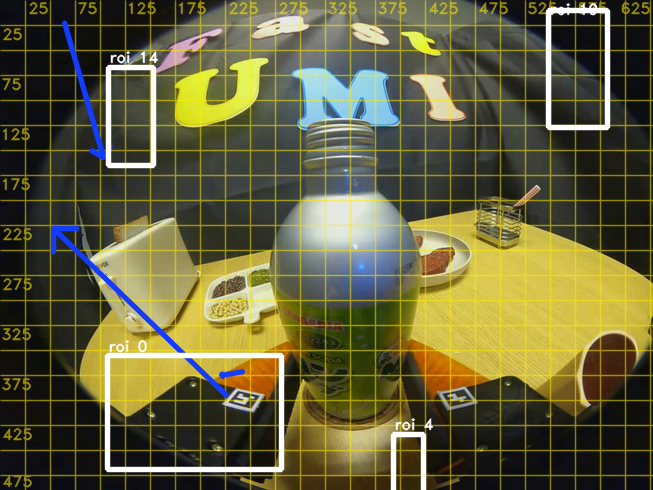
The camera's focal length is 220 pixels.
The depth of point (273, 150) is fifty-four centimetres.
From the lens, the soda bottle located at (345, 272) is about seven centimetres away.
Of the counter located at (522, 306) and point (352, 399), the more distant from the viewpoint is the counter located at (522, 306).
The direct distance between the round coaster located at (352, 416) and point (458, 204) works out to eighty-two centimetres.
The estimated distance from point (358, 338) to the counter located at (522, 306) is twenty-six centimetres.
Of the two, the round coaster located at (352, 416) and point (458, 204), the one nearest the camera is the round coaster located at (352, 416).
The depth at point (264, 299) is thirty-one centimetres.
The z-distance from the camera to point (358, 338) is eight centimetres.
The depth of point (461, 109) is fifty-nine centimetres.
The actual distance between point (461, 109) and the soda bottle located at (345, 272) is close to ninety-six centimetres.
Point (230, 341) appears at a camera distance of twenty-four centimetres.
